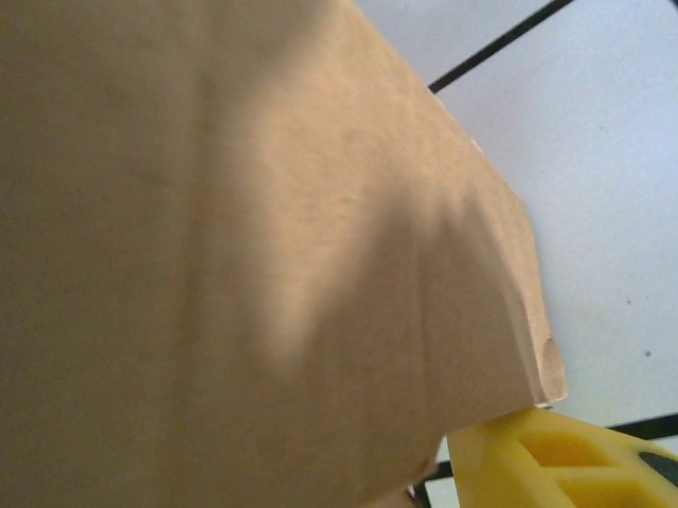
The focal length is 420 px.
Q1. How far is the spot at pixel <591, 212> from where the picture was taken? In cm, please. Answer in JSON.
A1. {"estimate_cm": 9.6}

Q2. how far is it the spot at pixel <643, 29> to the spot at pixel <591, 212>
In cm, please. Answer in JSON.
A2. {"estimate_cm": 4.4}

Q3. In three-dimensional space, how far apart are the spot at pixel <541, 202> and the spot at pixel <642, 192>? In cm, please. Answer in JSON.
A3. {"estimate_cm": 2.0}

Q4. Is the spot at pixel <370, 16> nearer the camera than the spot at pixel <522, 109> is? Answer in JSON.
A4. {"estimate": false}

Q5. depth of the spot at pixel <642, 192>
In cm, please. Answer in JSON.
A5. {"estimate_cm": 9.1}

Q6. How far away from the viewer does the spot at pixel <643, 29> sit? In cm, please. Answer in JSON.
A6. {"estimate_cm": 9.5}

Q7. Please report the distance between the lens and the spot at pixel <541, 202>. In cm, please. Answer in JSON.
A7. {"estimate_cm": 10.2}

